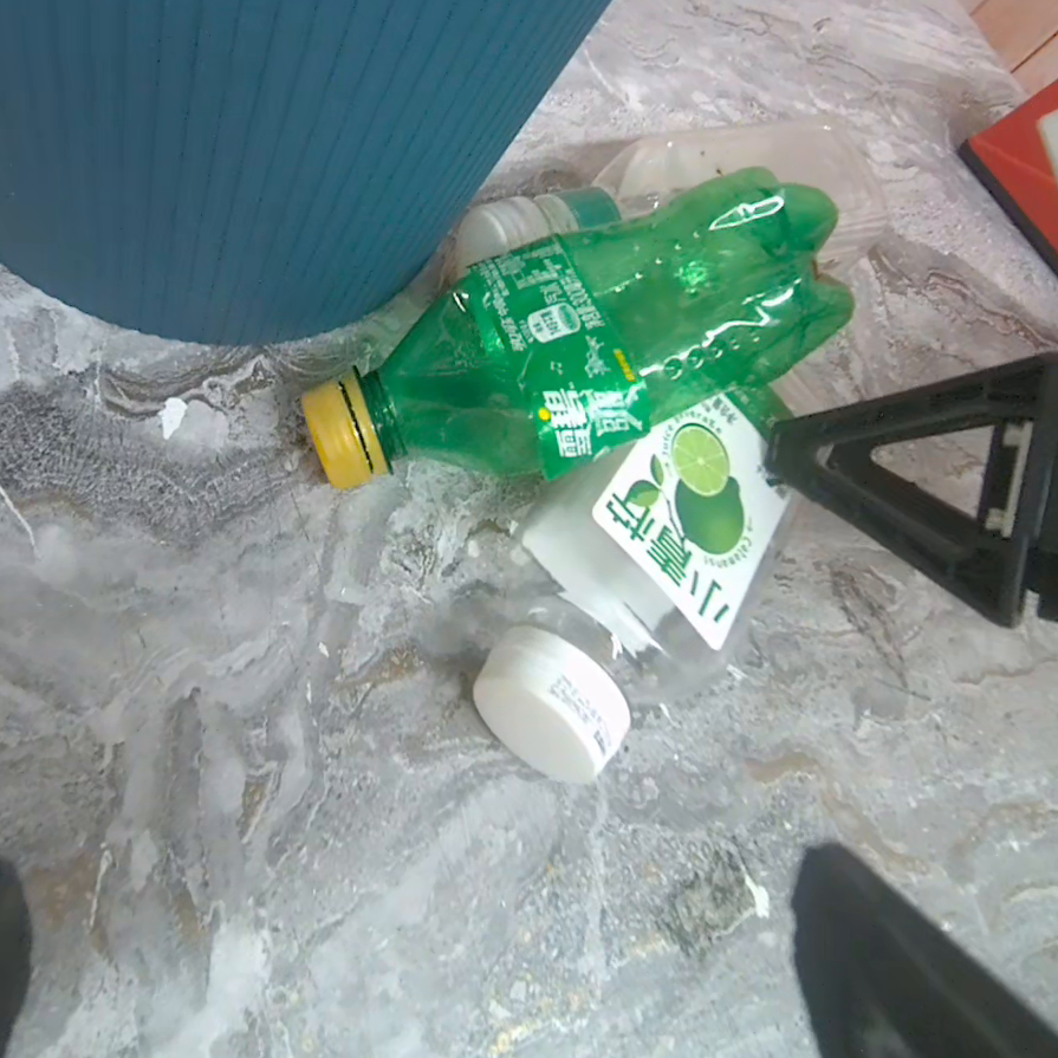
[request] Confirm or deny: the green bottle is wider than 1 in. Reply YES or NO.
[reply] YES
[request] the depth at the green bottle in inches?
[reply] 8.9
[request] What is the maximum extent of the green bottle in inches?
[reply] 6.1
